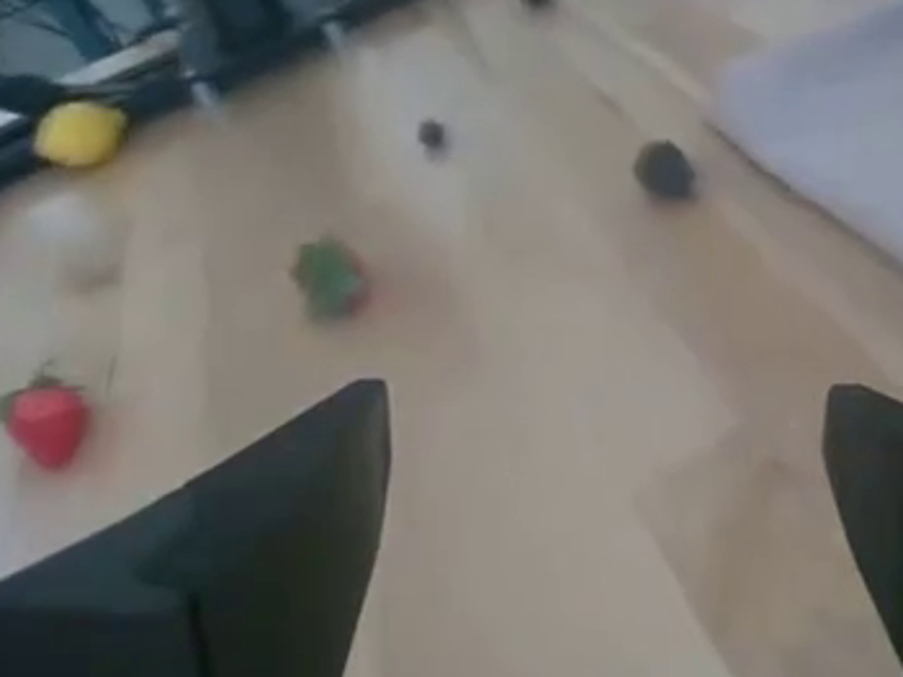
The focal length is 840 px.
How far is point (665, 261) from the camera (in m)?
0.355
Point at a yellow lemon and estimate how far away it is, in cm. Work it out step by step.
Location: (83, 127)
Edge pixels: (74, 165), (86, 102)
Apparent size = sqrt((86 - 74)**2 + (165 - 102)**2) = 64 px
Real size ~ 4.7 cm
Distance from the camera = focal length * real size / apparent size = 840 * 4.7 / 64 = 61.7 cm
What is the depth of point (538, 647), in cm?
24.6
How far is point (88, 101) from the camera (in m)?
0.629
